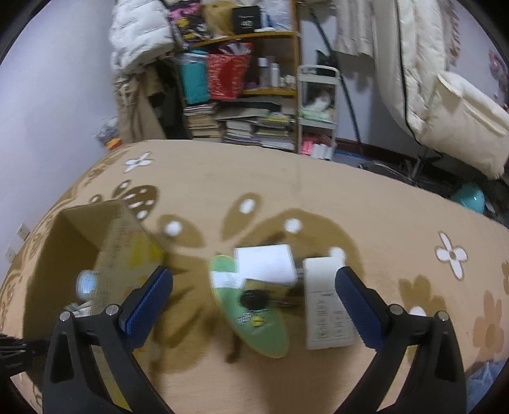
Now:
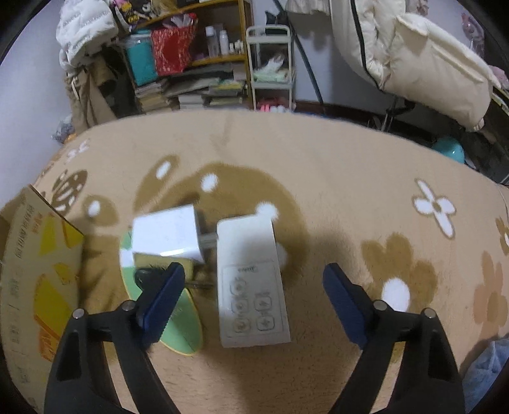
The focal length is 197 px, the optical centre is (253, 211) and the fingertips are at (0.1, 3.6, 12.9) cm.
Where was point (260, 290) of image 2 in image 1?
[336, 309]
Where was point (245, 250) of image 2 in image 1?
[326, 281]
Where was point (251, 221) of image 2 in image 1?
[329, 260]
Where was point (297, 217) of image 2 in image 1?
[358, 260]
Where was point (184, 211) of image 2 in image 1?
[281, 249]
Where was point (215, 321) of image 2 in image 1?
[299, 331]
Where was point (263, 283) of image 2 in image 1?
[338, 305]
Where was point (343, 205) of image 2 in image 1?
[388, 252]
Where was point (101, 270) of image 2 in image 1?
[187, 286]
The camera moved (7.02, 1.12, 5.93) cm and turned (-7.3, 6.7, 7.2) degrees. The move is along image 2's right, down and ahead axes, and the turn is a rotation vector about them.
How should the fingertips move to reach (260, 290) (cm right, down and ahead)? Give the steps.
Same point in image 1: (336, 309)
Lens distortion: too large to triangulate
Depth by eye ≈ 13.3 cm
Right of the camera ≈ 0.5 cm
Down from the camera ≈ 5.7 cm
From the fingertips = (right, down, depth) - fingertips = (0.5, 5.7, 13.3) - (0.1, 3.6, 12.9) = (0.4, 2.1, 0.4) cm
Between the fingers? no
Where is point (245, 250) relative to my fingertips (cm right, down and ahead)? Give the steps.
Same point in image 1: (326, 281)
Lens distortion: too large to triangulate
Depth by eye ≈ 15.4 cm
Right of the camera = (x - centre x) · depth / focal length = (245 - 253) · 15.4 / 197 = -0.6 cm
Down from the camera = (y - centre y) · depth / focal length = (250 - 211) · 15.4 / 197 = 3.0 cm
From the fingertips = (right, down, depth) - fingertips = (-0.6, 3.0, 15.4) - (0.1, 3.6, 12.9) = (-0.7, -0.6, 2.5) cm
Between the fingers? no
